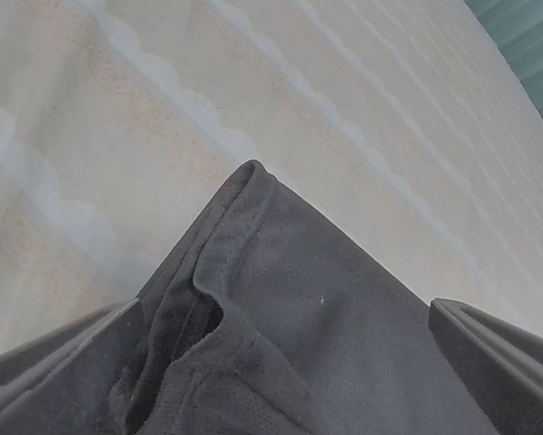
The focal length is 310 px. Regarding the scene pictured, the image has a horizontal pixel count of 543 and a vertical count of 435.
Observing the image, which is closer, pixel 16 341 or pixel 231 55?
pixel 16 341

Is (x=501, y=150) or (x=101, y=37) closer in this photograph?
(x=101, y=37)

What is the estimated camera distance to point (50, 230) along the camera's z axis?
103 millimetres

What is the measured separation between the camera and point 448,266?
23.8 centimetres

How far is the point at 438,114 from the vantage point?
0.315m

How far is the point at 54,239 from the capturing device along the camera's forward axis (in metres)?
0.104

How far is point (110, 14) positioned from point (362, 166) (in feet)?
0.603

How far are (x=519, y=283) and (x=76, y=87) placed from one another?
18.32 inches

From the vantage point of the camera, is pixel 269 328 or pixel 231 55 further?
pixel 231 55

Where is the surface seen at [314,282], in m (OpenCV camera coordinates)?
(0.021, 0.033, 0.158)

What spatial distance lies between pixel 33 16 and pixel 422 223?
0.931ft

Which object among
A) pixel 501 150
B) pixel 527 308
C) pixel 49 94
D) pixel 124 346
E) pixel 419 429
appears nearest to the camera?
pixel 124 346

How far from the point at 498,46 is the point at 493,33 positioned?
0.221 feet

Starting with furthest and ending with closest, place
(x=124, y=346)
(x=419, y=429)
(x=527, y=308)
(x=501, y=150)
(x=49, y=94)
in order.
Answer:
(x=501, y=150)
(x=527, y=308)
(x=419, y=429)
(x=49, y=94)
(x=124, y=346)

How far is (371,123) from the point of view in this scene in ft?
0.759

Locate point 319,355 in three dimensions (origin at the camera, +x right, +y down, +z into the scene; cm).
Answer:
(2.2, 6.5, 14.4)

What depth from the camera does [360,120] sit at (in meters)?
0.225

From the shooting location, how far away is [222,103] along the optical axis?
0.160 meters

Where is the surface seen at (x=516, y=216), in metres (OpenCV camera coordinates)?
(0.348, 0.013, 0.377)

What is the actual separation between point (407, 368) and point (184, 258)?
0.140 m

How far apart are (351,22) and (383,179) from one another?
0.554ft

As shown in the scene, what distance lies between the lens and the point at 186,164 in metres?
0.141

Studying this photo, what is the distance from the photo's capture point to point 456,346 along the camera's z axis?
7.8 cm
